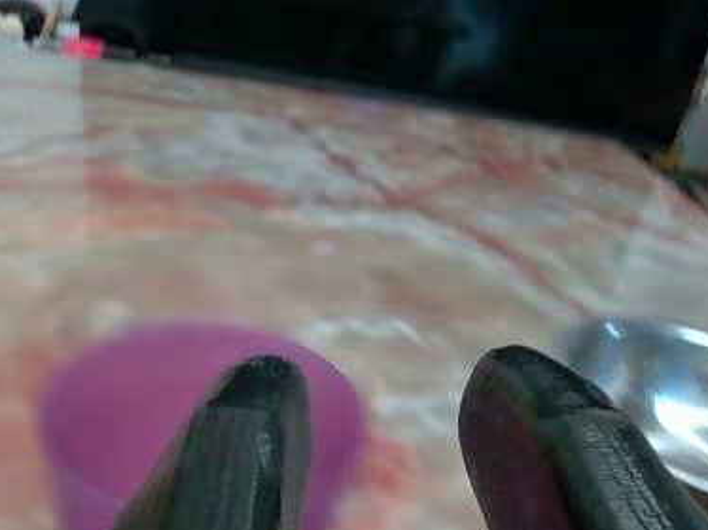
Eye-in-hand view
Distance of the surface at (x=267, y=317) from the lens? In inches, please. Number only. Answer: 15.0
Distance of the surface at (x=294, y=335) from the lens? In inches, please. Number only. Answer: 14.5
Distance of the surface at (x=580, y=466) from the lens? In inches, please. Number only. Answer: 2.7
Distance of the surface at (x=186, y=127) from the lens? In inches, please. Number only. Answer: 26.0
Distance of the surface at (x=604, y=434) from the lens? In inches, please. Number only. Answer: 2.8
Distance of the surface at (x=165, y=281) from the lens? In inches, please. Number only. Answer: 15.6
